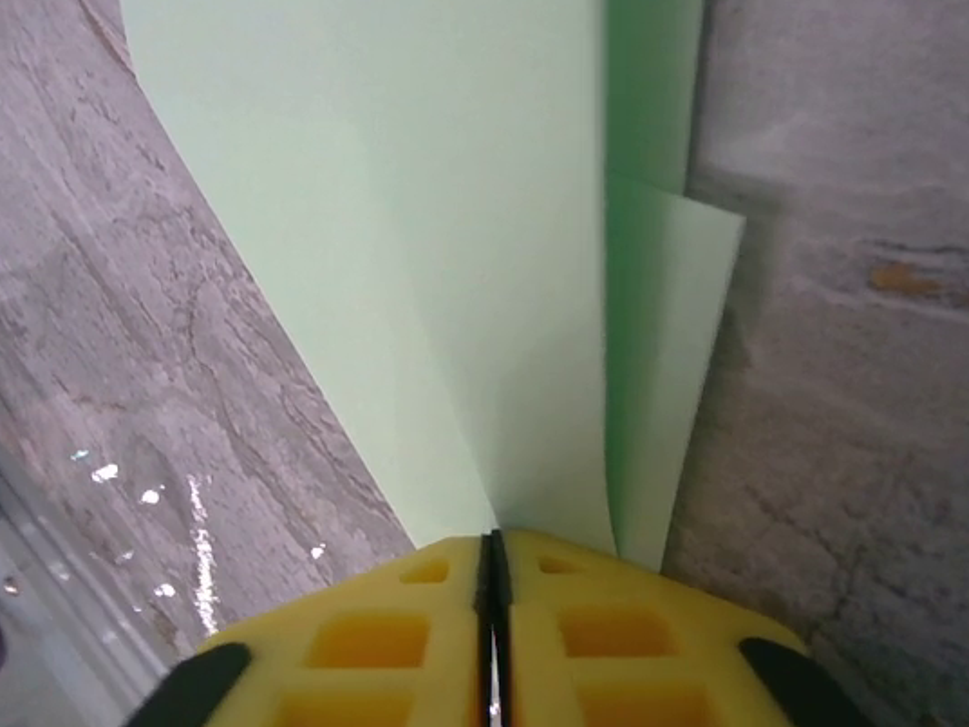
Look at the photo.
gripper move toward the paper sheet at (378, 136) (centimetres; use signs: + is right and up and forward) = -1, +5, +2
